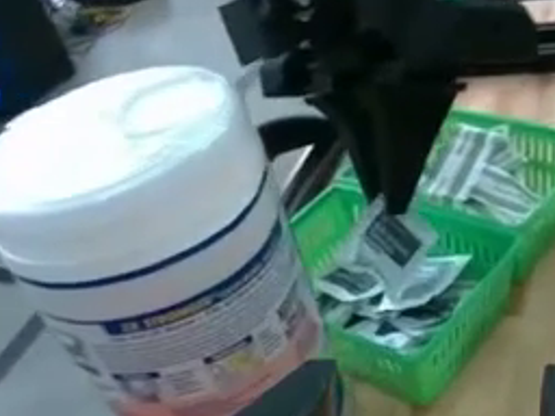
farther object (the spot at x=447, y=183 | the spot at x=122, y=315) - the spot at x=447, y=183
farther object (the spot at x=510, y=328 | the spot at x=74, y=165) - the spot at x=510, y=328
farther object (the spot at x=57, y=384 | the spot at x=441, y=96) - the spot at x=57, y=384
